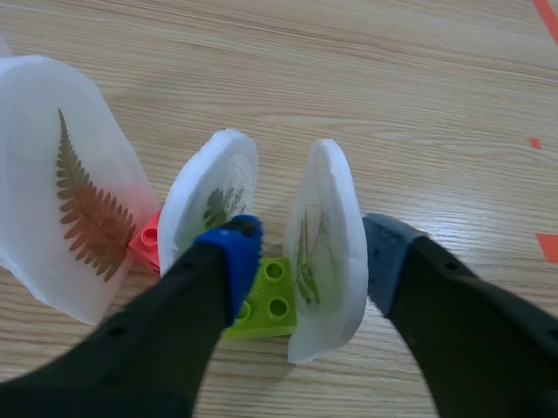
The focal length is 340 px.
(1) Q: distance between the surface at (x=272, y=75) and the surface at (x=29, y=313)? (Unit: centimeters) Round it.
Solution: 20 centimeters
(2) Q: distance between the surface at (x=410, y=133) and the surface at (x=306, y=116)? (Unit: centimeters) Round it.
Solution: 7 centimeters
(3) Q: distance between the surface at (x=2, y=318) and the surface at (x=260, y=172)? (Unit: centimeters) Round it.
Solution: 14 centimeters
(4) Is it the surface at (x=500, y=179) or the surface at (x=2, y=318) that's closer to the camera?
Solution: The surface at (x=2, y=318)
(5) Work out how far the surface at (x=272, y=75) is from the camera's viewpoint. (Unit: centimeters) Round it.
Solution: 24 centimeters
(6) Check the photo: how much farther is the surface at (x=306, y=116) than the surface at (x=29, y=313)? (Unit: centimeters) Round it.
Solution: 8 centimeters
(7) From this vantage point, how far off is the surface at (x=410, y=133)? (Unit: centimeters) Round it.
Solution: 24 centimeters
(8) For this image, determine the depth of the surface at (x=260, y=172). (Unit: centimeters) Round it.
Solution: 20 centimeters
